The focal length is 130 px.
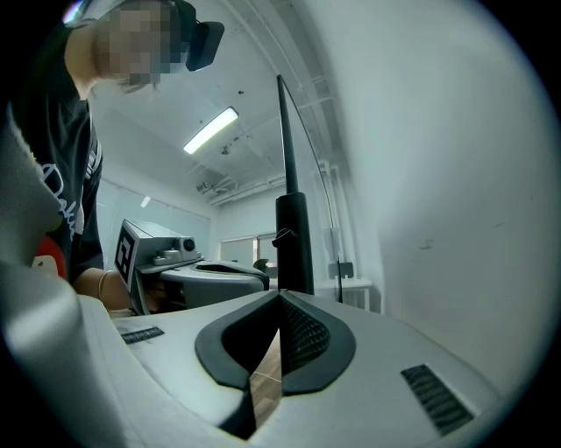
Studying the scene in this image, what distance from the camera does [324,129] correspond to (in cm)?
209.6

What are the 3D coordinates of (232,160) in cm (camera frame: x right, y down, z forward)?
(-116.2, -145.5, 285.1)

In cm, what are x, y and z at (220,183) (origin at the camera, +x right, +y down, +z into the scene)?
(-158.7, -100.3, 316.2)

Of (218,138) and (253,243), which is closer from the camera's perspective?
(218,138)

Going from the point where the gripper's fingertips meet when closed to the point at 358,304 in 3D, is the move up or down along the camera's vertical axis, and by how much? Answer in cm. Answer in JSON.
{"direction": "down", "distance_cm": 113.7}

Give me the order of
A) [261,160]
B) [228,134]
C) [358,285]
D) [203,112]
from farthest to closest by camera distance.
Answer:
[261,160] > [228,134] > [203,112] > [358,285]

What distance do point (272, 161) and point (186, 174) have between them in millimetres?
2135

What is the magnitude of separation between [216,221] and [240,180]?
137.1 centimetres

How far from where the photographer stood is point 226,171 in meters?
3.137

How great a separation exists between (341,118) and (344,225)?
66.71 inches

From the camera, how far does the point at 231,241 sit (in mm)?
3363

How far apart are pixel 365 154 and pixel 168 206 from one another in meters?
3.637

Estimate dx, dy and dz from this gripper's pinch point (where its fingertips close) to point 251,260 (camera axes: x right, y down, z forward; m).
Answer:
(-0.717, 0.846, 2.886)

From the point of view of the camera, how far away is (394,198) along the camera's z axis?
69.4cm

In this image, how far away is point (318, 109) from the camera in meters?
1.741

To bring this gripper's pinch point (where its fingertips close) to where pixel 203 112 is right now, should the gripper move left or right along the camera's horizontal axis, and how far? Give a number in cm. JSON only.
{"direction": "left", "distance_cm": 139.7}

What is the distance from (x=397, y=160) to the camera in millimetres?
535

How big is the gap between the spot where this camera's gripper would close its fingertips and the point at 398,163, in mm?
844

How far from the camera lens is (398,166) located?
0.546 m

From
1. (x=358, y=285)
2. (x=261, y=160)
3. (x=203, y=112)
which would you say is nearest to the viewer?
(x=358, y=285)

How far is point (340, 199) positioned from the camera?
226.3 centimetres

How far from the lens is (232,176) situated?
323.2 centimetres

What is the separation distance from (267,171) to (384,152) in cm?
296.0

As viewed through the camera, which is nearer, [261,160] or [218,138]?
[218,138]

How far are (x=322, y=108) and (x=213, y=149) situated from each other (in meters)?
2.302

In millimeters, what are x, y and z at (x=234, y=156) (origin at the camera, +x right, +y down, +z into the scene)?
(-1082, -1505, 2738)

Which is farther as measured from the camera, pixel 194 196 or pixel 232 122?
pixel 194 196
